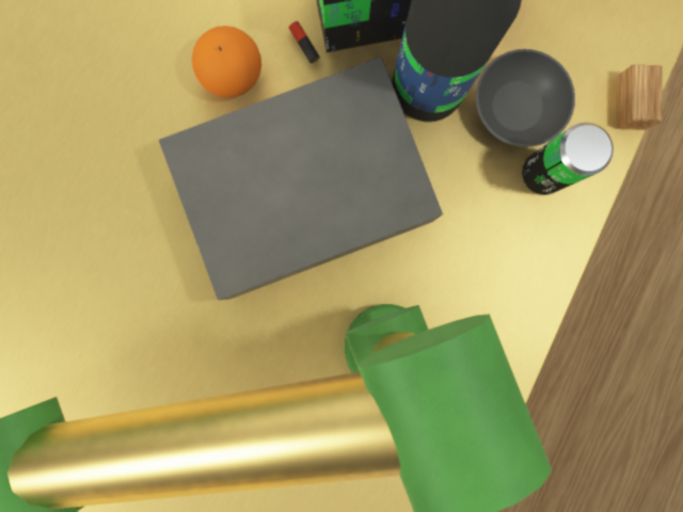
> Which of the two, the spot at x=555, y=449 or the bowl at x=525, y=97, is further from the camera?
The spot at x=555, y=449
> How far off is the spot at x=527, y=317 from whoever took this picture?
~72.2 centimeters
> In this picture, how far from the camera is the can at x=568, y=159?
~59.7 centimeters
> Which is farther from the spot the photo was taken from, the spot at x=638, y=72 or the spot at x=576, y=427?
The spot at x=576, y=427
> What is the depth value of the block at x=639, y=97?
~69.5 centimeters
> How far is it from the bowl at x=525, y=97 over to the can at x=568, y=159?
~16.5 centimeters
